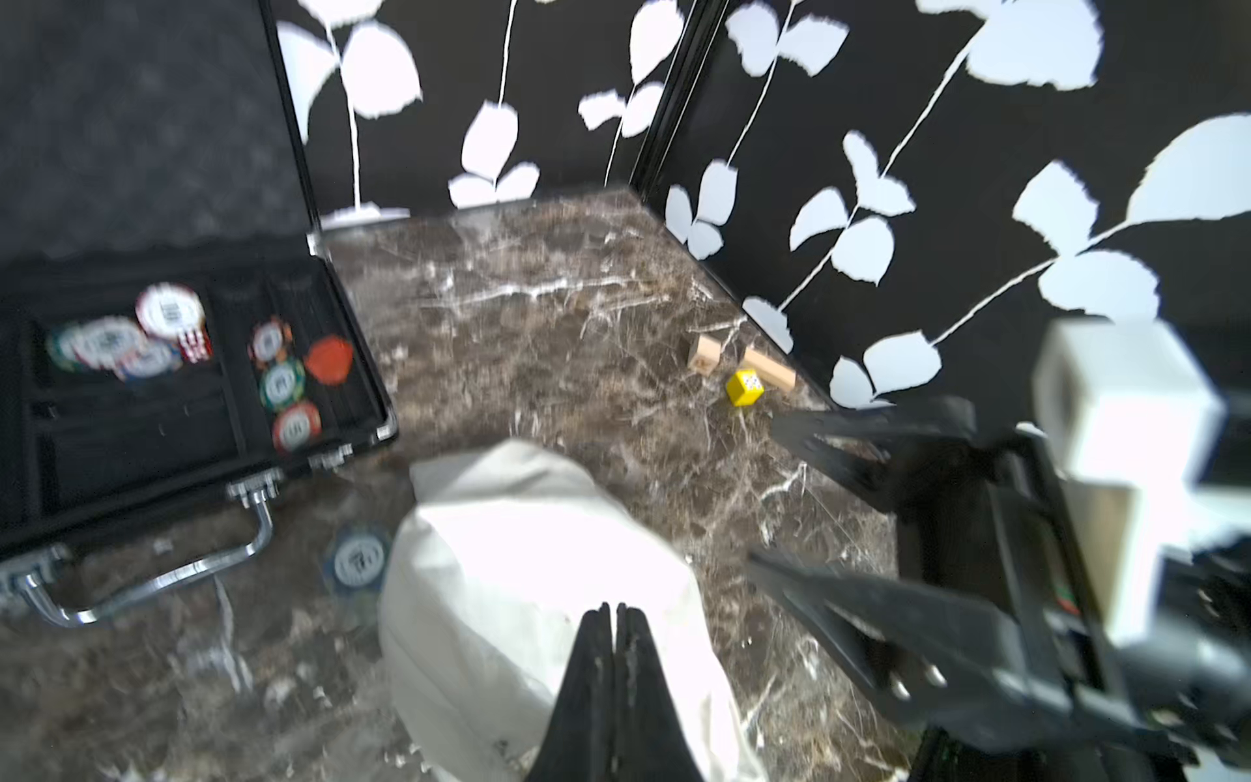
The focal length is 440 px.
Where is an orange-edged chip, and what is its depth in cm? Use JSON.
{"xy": [332, 354], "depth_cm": 38.7}
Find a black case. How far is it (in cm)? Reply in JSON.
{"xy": [154, 177], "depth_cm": 33.2}
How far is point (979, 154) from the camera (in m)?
0.467
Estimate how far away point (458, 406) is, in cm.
41.7
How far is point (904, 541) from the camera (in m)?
0.208
